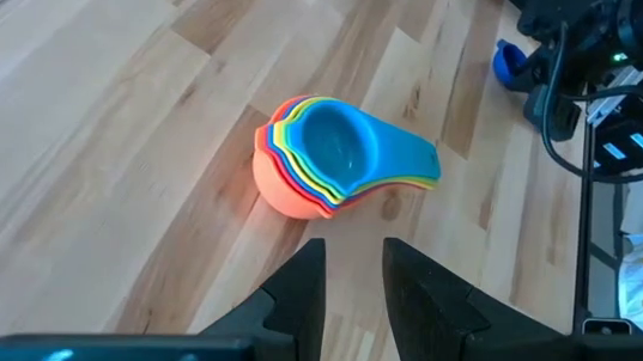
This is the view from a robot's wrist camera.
The depth of the point at <570, 50> is 364 mm.
The depth at the point at <114, 41> is 284 mm.
Of the point at <363, 98> and the point at <511, 62>, the one sitting further away is the point at <511, 62>.
The point at <298, 307> has a depth from the camera of 66 mm.
The actual distance between the point at <298, 307> and the point at <511, 62> is close to 510 mm.
The point at <206, 210> is at a depth of 275 mm.
